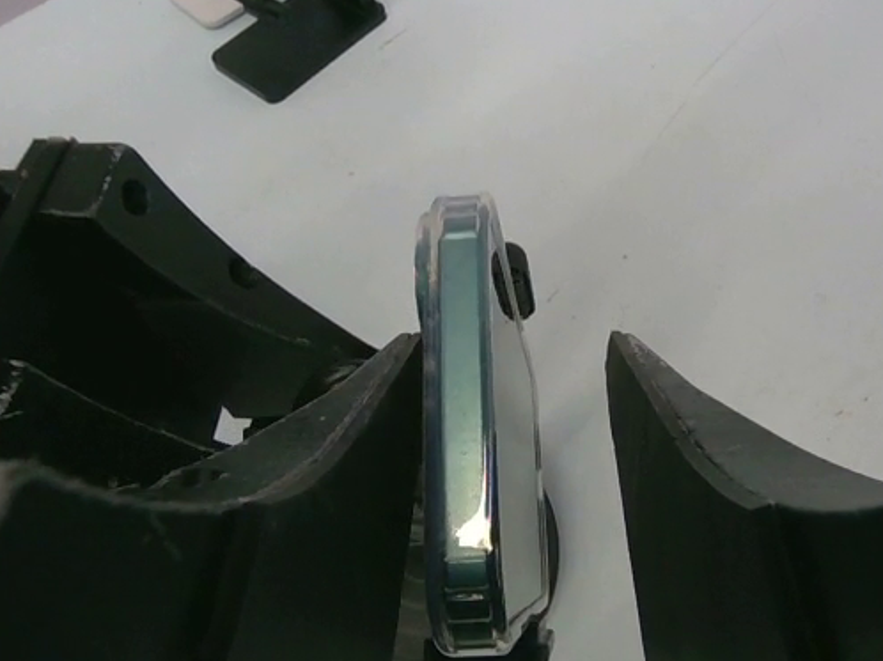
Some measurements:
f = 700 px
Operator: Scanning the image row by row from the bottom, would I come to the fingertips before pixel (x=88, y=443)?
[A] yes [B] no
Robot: [B]
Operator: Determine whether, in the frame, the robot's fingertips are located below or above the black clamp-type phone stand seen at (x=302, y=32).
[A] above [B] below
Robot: [B]
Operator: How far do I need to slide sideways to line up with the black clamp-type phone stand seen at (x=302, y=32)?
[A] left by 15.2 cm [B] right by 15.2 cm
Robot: [A]
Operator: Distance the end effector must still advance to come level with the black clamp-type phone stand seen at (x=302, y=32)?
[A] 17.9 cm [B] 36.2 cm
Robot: [B]
